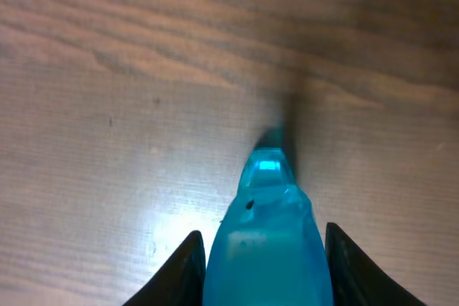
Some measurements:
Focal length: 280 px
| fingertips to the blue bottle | 0.025 m |
